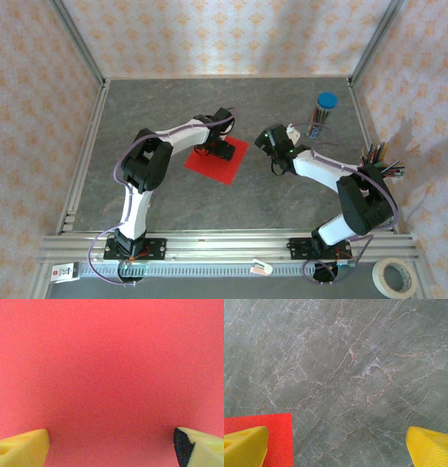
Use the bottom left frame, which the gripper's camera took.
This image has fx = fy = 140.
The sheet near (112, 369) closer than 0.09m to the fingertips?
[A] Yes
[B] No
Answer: A
